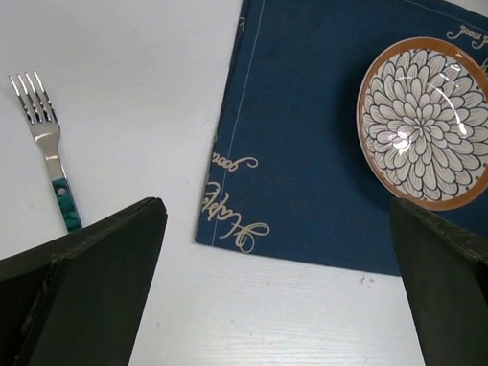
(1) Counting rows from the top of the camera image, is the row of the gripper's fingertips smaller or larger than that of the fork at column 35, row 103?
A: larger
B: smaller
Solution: A: larger
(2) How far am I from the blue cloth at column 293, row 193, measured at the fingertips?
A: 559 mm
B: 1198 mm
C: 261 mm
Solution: C: 261 mm
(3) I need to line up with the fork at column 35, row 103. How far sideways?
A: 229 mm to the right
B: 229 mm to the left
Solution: B: 229 mm to the left
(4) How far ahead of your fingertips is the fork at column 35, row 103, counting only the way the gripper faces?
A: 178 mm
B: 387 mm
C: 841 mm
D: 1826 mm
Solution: A: 178 mm
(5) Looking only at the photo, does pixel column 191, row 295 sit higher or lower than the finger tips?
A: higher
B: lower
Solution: B: lower
